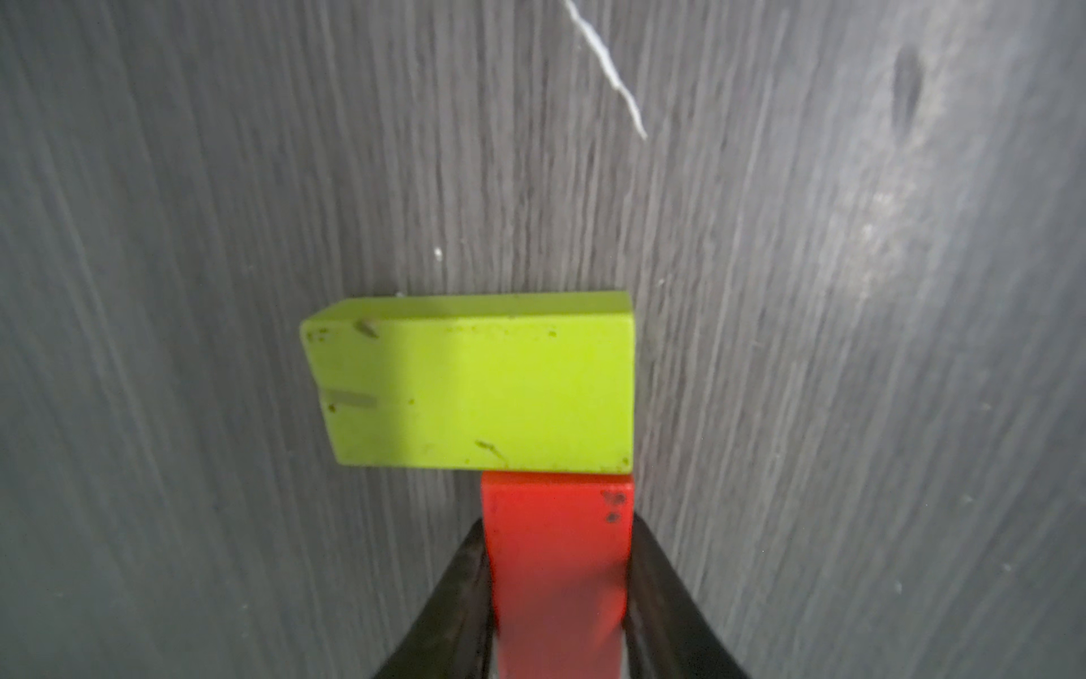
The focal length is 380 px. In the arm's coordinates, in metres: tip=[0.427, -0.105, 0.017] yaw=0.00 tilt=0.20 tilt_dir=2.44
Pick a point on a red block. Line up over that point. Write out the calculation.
Red block: pixel (559, 559)
Going straight down, the gripper lands at: (552, 542)
Offset right in the picture ≈ 0.003 m
Offset up in the picture ≈ 0.011 m (measured parallel to the ground, though from here the point appears below the landing spot)
Picture right, in the arm's axes = (cos(yaw), sin(yaw)) = (cos(0.00), sin(0.00)) = (1.000, 0.000)
Picture up, in the arm's axes = (-sin(yaw), cos(yaw)) = (0.000, 1.000)
Move = offset right · picture right + offset up · picture up = 0.003 · (1.000, 0.000) + 0.011 · (0.000, 1.000) = (0.003, 0.011) m
Target = tip + move = (0.427, -0.105) + (0.003, 0.011) = (0.430, -0.094) m
Length of the move = √(0.003² + 0.011²) = 0.011 m
Lined up to begin with (within 0.02 m)? 0.011 < 0.02, so yes
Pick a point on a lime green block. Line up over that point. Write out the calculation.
Lime green block: pixel (470, 382)
Going straight down, the gripper lands at: (552, 542)
Offset right in the picture ≈ -0.013 m
Offset up in the picture ≈ 0.049 m
Picture right, in the arm's axes = (cos(yaw), sin(yaw)) = (cos(0.00), sin(0.00)) = (1.000, 0.000)
Picture up, in the arm's axes = (-sin(yaw), cos(yaw)) = (0.000, 1.000)
Move = offset right · picture right + offset up · picture up = -0.013 · (1.000, 0.000) + 0.049 · (0.000, 1.000) = (-0.013, 0.049) m
Target = tip + move = (0.427, -0.105) + (-0.013, 0.049) = (0.414, -0.056) m
Length of the move = √((-0.013)² + 0.049²) = 0.051 m
Lined up to begin with (within 0.02 m)? 0.051 ≥ 0.02, so no
